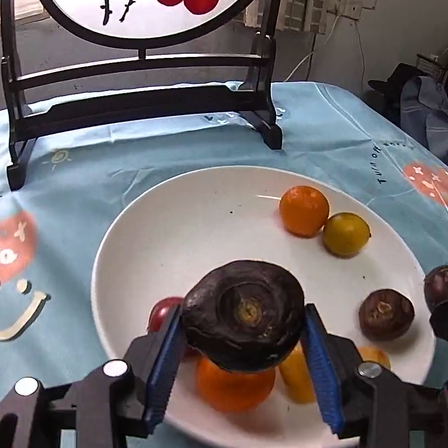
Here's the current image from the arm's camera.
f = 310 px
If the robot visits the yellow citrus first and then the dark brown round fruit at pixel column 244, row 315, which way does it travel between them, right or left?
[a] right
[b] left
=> [b] left
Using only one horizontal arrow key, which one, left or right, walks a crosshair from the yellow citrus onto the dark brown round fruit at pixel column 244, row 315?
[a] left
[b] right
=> [a] left
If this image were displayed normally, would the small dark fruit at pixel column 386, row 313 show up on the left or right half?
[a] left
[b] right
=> [b] right
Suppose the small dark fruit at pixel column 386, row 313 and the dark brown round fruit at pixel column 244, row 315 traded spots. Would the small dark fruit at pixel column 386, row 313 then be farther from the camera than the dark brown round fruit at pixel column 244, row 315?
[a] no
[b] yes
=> [a] no
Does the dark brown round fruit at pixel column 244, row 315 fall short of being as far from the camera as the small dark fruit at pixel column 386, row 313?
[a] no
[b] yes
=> [b] yes
